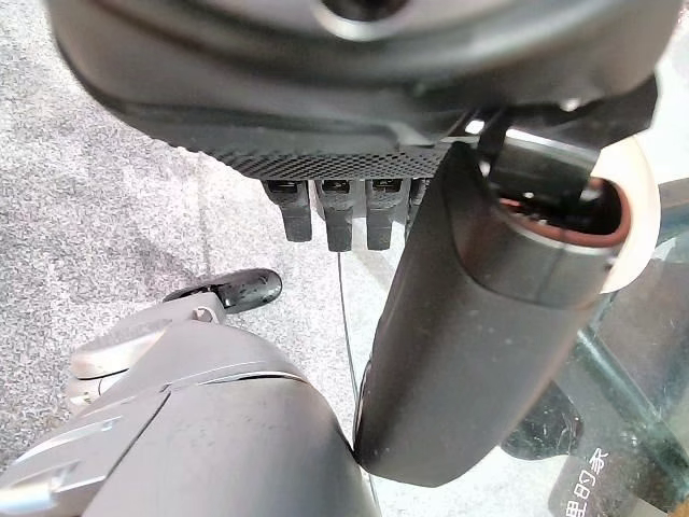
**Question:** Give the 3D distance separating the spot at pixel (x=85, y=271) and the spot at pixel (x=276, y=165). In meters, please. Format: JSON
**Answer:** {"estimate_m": 0.562}

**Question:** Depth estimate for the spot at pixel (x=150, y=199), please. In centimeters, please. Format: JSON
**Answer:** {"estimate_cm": 51.9}

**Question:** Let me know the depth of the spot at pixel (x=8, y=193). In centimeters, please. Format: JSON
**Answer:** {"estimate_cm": 46.3}

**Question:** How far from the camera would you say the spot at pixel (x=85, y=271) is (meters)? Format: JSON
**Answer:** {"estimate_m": 0.487}

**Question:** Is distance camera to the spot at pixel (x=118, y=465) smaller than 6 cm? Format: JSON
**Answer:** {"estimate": false}

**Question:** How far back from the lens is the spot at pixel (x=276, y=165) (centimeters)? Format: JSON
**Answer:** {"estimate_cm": 8.4}

